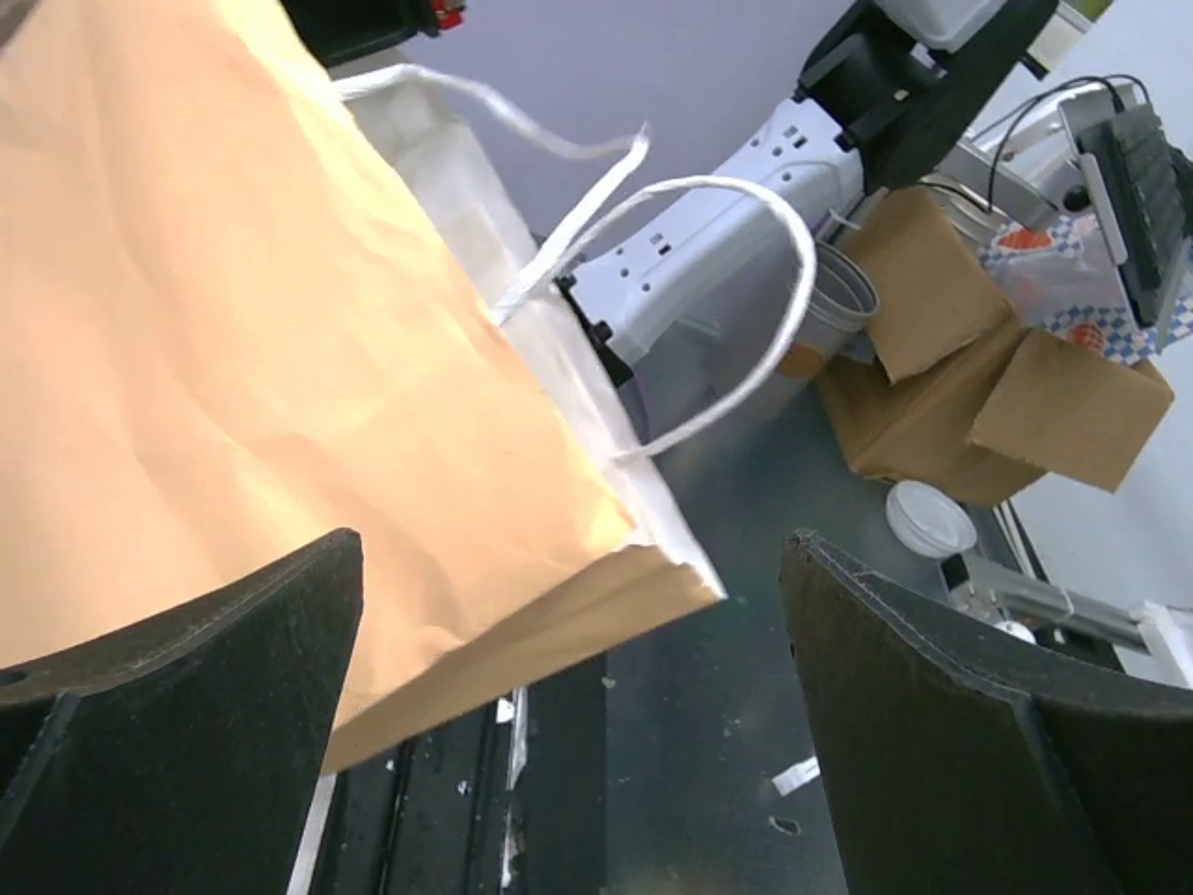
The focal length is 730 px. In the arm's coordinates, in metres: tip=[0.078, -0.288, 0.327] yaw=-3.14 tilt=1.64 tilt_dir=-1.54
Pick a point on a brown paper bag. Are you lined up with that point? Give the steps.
Brown paper bag: at (159, 122)
Spot straight below the gripper: below the image
Error right in the image ≈ -0.117 m
Error up in the image ≈ 0.101 m
Image right, in the arm's axes = (cos(yaw), sin(yaw)) = (cos(-3.14), sin(-3.14)) = (-1.000, -0.002)
Image up, in the arm's axes = (-sin(yaw), cos(yaw)) = (0.002, -1.000)
Move = error right × image right + error up × image up = -0.117 × (-1.000, -0.002) + 0.101 × (0.002, -1.000) = (0.117, -0.101) m
Target = tip + move = (0.078, -0.288) + (0.117, -0.101) = (0.195, -0.389) m
Length of the move = √(0.117² + (-0.101)²) = 0.155 m
Lined up (within 0.02 m)? 0.155 ≥ 0.02, so no
